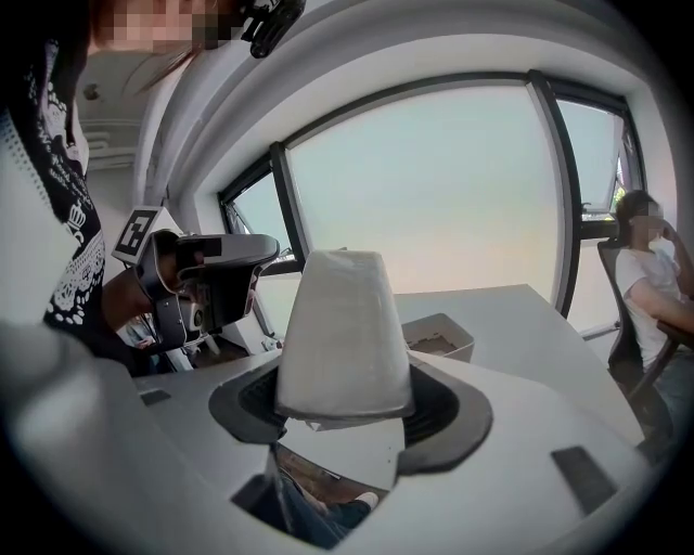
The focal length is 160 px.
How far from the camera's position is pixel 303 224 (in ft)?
3.67

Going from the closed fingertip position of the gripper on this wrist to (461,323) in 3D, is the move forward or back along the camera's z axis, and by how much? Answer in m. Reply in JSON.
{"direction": "forward", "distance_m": 0.282}

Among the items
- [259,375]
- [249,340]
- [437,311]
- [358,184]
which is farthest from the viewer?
[249,340]

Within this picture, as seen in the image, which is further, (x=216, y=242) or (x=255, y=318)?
(x=255, y=318)

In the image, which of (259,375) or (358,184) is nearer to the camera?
(259,375)

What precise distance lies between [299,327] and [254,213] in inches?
65.10

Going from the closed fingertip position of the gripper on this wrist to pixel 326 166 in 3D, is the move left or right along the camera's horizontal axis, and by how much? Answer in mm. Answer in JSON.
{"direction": "left", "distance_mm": 122}

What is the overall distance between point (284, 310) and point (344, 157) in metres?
1.41

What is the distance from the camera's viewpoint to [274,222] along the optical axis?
1.30 meters

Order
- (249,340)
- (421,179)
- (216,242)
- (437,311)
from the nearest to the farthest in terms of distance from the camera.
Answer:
(216,242) → (437,311) → (421,179) → (249,340)

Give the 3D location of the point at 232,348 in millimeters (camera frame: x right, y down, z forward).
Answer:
(-1569, 1028, 1869)

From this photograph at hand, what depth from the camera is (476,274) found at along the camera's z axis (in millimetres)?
787

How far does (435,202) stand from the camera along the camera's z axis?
763mm

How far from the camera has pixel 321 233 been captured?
3.642ft

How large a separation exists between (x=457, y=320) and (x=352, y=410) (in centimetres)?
46.9

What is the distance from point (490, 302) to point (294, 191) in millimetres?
1236

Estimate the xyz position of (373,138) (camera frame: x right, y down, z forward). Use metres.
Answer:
(0.147, -0.760, 0.765)

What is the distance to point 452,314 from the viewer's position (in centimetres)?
43.7

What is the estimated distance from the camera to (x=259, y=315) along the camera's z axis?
67.83 inches

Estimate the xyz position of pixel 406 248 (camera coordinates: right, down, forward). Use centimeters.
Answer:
(33.8, -14.2, 91.0)

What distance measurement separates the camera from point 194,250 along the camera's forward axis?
11.0 cm

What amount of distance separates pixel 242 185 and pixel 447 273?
170.8cm

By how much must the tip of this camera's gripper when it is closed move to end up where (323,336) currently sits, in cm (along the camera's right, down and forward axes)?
(-0.6, -1.7, -1.8)

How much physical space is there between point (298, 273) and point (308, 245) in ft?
0.85

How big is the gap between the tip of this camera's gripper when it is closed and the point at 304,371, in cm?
3.5

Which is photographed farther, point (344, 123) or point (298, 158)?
point (298, 158)

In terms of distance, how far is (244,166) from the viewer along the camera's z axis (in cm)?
107.3
